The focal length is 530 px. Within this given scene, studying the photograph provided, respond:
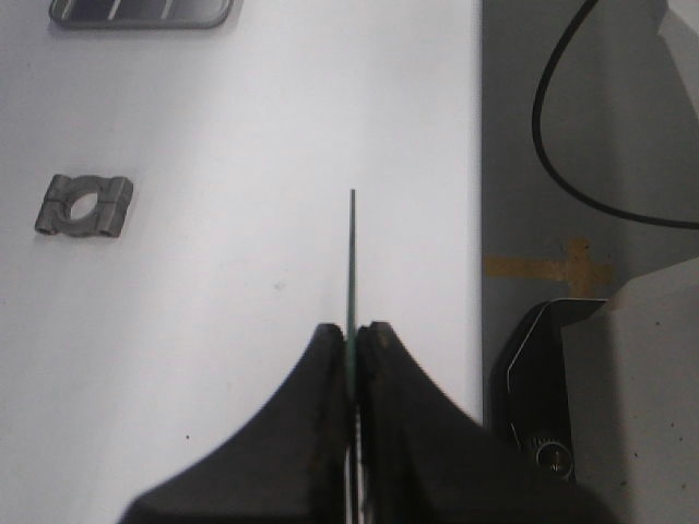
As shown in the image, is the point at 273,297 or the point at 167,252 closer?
the point at 273,297

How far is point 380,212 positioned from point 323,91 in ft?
0.339

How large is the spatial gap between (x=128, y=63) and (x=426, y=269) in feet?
0.895

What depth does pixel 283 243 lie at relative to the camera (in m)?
0.318

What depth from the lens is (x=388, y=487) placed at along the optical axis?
8.0 cm

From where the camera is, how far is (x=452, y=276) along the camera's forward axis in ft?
0.971

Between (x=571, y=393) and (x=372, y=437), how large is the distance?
849mm

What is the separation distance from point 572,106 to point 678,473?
945 mm

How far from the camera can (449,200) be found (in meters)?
0.317

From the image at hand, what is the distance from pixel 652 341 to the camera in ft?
2.068

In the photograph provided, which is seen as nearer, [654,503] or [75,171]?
[75,171]

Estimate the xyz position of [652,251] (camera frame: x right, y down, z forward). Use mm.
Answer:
(618, 28, 1104)

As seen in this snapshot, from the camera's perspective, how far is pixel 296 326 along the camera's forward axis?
0.295 m

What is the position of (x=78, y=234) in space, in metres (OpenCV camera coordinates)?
(-0.167, -0.002, 0.330)

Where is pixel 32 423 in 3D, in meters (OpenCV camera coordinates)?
(-0.171, 0.099, 0.289)

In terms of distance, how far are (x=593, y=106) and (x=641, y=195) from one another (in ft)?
0.831

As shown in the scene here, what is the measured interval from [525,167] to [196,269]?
3.425 ft

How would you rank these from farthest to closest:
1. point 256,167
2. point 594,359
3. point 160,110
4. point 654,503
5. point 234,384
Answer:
1. point 594,359
2. point 654,503
3. point 160,110
4. point 256,167
5. point 234,384

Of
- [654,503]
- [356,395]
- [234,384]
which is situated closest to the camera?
[356,395]

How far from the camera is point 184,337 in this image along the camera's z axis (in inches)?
11.81

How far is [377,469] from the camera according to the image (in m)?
0.088

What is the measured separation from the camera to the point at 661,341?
24.14 inches

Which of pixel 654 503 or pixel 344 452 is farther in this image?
pixel 654 503
